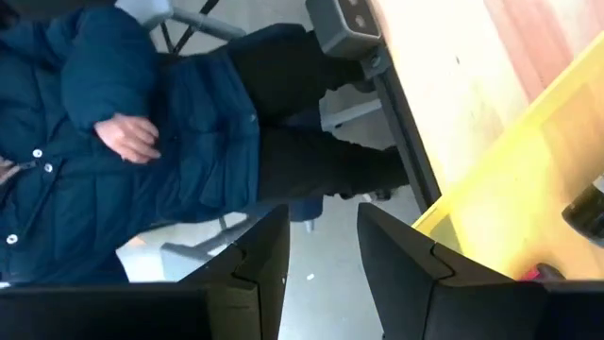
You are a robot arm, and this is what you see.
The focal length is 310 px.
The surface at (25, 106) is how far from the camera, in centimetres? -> Looks like 36.1 cm.
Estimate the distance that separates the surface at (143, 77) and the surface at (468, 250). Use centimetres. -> Around 40.9 cm, point to point.
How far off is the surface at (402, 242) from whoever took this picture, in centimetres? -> Around 7.4 cm.
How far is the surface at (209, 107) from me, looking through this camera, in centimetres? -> It's 46.6 cm away.
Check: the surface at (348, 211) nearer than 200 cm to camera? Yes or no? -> yes
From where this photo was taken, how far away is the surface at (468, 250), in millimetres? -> Around 229 mm.
